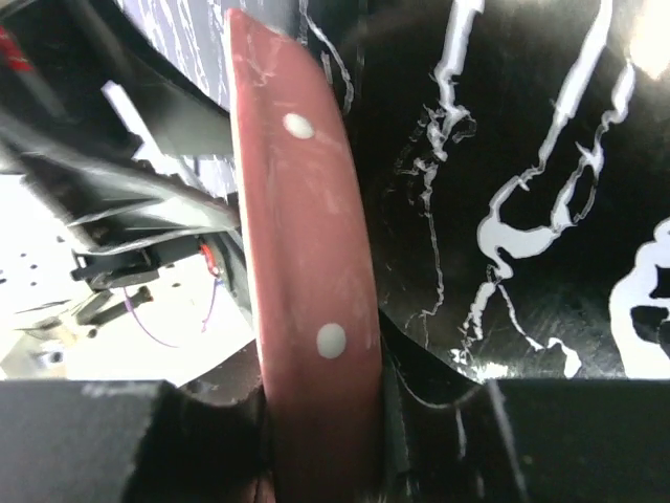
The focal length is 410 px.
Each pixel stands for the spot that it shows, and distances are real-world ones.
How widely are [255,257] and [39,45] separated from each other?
0.171m

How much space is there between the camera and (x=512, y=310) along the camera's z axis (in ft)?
0.415

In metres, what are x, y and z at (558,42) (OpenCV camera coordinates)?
(0.047, -0.046, 0.087)

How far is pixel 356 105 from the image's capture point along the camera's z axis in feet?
0.514

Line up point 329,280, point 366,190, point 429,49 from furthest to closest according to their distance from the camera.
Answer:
point 366,190 > point 429,49 > point 329,280

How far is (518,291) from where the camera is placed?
122 mm

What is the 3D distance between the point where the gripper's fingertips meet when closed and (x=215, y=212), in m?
0.096

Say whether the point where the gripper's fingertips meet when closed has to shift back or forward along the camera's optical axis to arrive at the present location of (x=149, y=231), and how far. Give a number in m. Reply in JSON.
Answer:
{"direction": "forward", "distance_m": 0.072}

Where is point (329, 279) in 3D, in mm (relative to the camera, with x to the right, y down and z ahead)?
(-2, 5, 82)

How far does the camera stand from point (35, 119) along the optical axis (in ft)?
0.543

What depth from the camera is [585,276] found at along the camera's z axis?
0.331ft

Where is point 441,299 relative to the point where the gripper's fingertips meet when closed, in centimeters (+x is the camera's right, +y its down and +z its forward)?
(4.1, -0.3, 0.7)

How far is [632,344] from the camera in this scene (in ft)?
0.318

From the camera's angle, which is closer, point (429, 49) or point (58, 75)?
point (429, 49)

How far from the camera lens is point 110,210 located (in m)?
0.206

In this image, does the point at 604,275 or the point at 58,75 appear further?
the point at 58,75

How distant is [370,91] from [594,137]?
8.1 cm

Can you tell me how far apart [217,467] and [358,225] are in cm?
5.3

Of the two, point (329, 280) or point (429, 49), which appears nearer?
point (329, 280)

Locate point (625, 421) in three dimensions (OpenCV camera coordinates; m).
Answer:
(0.022, 0.013, 0.032)

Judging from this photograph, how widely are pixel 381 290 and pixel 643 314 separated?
0.371ft

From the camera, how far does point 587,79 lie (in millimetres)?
84

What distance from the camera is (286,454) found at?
0.078 meters

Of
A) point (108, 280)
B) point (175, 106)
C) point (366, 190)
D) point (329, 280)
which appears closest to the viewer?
point (329, 280)

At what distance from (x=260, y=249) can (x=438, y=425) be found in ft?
0.151

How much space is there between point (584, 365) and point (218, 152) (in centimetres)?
22.2

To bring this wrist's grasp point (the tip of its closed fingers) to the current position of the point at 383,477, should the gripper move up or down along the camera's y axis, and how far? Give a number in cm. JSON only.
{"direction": "down", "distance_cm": 2.9}
